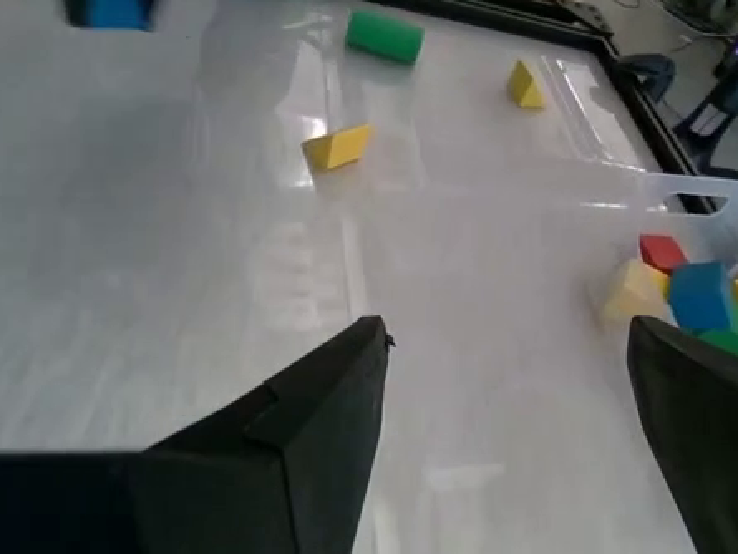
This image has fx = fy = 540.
Q: To place a cup beside the green cylinder at pixel <387, 37> on the side away from the cube at pixel <659, 247>, should it go right or left of the green cylinder at pixel <387, 37> in the image?
A: Left.
Q: Counting pixel columns from the left edge, does the yellow block at pixel <330, 150> sit in a lower-numbered column than the cube at pixel <659, 247>?
A: Yes.
